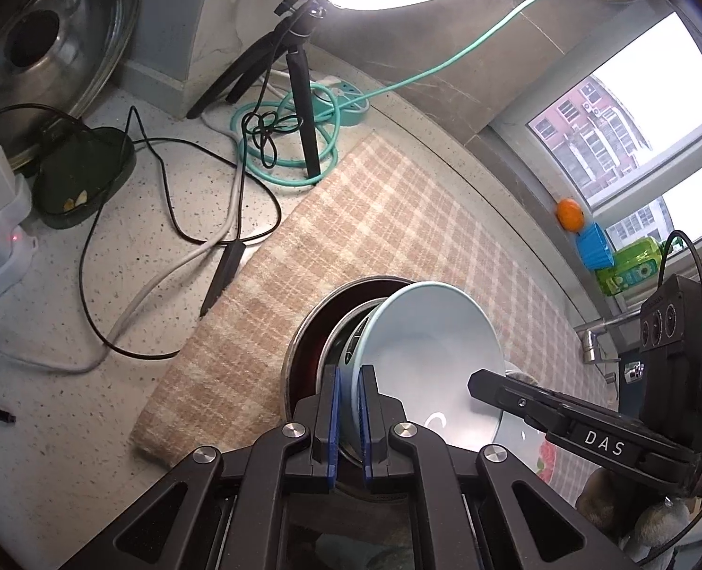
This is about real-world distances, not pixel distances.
[INFO] point (x=479, y=465) to point (x=377, y=239) dist: 250 millimetres
[INFO] closer: point (x=360, y=412) or point (x=353, y=306): point (x=360, y=412)
[INFO] true distance point (x=506, y=319) to point (x=297, y=84): 371 millimetres
